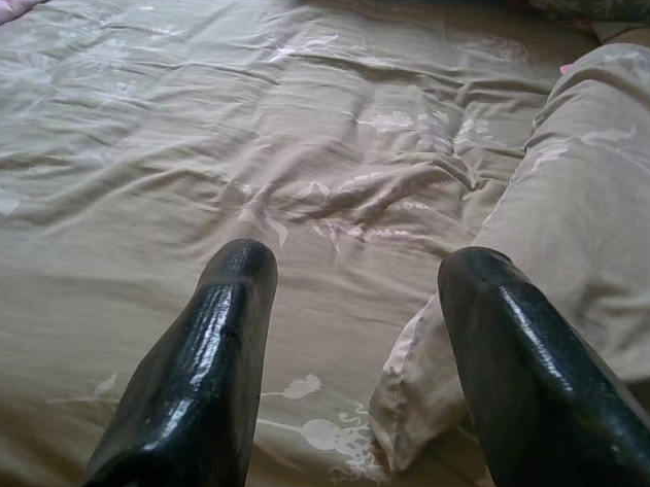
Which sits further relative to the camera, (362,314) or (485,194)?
(485,194)

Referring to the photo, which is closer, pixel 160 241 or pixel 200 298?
pixel 200 298

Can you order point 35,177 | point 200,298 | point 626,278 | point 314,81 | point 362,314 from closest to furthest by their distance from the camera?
point 200,298 → point 626,278 → point 362,314 → point 35,177 → point 314,81

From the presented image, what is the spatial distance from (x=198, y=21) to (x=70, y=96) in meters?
0.28

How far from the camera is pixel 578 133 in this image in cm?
45.2

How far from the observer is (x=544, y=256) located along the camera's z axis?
0.31 metres

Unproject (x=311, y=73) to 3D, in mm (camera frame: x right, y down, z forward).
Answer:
(-22, -269, 650)

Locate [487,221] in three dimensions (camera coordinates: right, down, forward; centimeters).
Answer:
(15.8, -2.1, 40.0)

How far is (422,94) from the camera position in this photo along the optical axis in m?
0.65

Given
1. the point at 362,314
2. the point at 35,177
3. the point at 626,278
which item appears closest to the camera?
the point at 626,278

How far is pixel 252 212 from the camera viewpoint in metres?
0.45

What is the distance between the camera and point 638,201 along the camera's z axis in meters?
0.37

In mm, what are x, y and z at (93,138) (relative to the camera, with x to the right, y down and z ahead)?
(-281, -127, 497)

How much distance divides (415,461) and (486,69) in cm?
65.0

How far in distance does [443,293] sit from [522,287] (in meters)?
0.03

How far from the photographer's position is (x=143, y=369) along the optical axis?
6.3 centimetres

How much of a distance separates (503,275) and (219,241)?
1.209 feet

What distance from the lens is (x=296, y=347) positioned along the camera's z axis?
356 millimetres

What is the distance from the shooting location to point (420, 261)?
1.428 feet

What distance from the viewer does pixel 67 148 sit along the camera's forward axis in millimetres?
481

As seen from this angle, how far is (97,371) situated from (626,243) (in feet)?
1.42

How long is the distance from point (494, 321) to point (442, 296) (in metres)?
0.03
